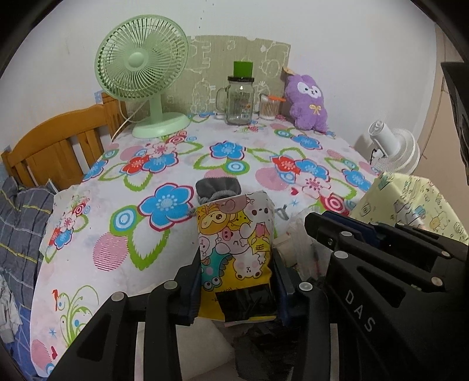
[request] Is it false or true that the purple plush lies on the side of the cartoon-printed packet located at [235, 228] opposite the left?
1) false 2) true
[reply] 2
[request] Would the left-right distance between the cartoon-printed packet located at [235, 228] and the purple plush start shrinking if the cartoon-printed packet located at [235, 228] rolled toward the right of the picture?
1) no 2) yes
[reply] 2
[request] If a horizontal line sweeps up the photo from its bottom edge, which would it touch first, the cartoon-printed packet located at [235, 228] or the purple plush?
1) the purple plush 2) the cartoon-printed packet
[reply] 2
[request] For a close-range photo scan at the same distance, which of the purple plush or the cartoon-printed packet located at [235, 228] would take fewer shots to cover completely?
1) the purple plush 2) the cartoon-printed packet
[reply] 2
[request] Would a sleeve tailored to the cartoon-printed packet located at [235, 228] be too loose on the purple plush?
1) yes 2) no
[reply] 2
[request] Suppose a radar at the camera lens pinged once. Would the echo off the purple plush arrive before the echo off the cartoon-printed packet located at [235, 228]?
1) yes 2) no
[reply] 2
